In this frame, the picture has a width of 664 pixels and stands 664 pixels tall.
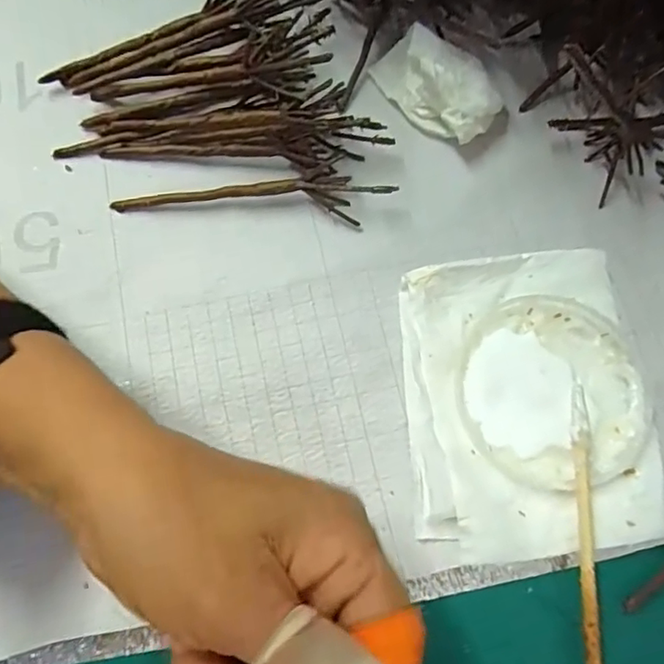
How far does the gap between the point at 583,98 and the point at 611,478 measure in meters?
0.209

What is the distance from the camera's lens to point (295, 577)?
0.164 m

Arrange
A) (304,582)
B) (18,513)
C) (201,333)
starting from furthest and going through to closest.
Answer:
(201,333) → (18,513) → (304,582)

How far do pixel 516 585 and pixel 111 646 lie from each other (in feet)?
0.558

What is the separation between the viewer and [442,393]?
268 mm

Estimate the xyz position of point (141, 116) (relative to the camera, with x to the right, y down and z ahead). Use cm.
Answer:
(-10.0, -11.3, 30.4)

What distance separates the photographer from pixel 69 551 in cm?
24.1

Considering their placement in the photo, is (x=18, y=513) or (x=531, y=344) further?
(x=531, y=344)

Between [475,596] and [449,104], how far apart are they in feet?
0.764

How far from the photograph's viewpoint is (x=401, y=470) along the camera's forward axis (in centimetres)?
26.2

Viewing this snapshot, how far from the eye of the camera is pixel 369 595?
16.6cm

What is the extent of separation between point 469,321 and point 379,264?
5.2cm

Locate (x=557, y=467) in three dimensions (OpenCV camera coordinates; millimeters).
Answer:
(101, 61, 261)

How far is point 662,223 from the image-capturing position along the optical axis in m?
0.303

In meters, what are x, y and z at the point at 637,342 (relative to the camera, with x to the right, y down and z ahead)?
(0.148, 0.005, 0.281)

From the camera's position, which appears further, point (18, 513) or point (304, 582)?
point (18, 513)

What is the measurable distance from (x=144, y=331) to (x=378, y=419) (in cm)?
12.0

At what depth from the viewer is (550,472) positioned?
26.0cm

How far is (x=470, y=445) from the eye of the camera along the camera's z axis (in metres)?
0.260

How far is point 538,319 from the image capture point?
0.282 metres

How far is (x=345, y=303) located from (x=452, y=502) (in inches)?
4.09

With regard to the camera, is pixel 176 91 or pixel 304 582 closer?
pixel 304 582

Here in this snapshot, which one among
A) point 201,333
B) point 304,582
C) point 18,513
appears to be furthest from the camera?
point 201,333
